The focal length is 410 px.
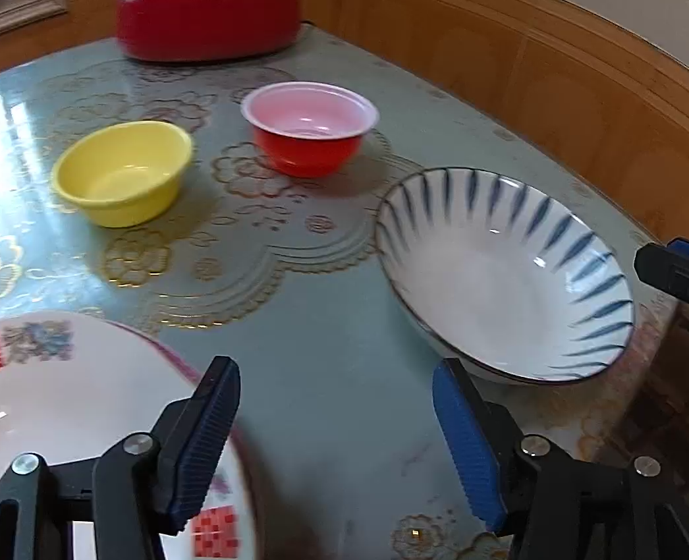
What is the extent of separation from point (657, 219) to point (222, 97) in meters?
1.10

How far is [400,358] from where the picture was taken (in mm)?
242

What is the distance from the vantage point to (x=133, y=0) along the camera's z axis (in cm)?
43.3

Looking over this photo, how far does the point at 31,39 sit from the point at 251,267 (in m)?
1.32

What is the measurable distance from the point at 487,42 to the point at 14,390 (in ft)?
4.51

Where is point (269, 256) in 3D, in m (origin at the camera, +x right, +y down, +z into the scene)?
(-0.053, -0.016, 0.281)

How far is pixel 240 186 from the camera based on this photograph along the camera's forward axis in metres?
0.33

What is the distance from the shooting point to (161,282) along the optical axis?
0.25m

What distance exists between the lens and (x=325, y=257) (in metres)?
0.29

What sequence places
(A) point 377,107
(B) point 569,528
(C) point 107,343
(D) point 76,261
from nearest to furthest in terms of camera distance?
(B) point 569,528
(C) point 107,343
(D) point 76,261
(A) point 377,107

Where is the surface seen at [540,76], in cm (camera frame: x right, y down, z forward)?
(58.4, -59.0, 98.6)

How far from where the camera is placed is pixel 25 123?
373mm

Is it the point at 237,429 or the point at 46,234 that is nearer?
the point at 237,429

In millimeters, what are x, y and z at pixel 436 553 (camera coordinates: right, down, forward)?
(46, 138, 166)

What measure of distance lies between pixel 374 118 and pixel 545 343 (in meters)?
0.23

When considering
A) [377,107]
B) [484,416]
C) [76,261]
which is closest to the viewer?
[484,416]

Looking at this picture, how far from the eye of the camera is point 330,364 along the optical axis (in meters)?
0.23

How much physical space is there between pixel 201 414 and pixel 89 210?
228mm

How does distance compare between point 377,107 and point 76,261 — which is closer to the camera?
point 76,261

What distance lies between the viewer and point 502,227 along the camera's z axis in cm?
29.8

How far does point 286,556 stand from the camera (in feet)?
0.52

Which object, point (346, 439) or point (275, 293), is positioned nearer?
point (346, 439)

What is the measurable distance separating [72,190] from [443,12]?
133.4 centimetres
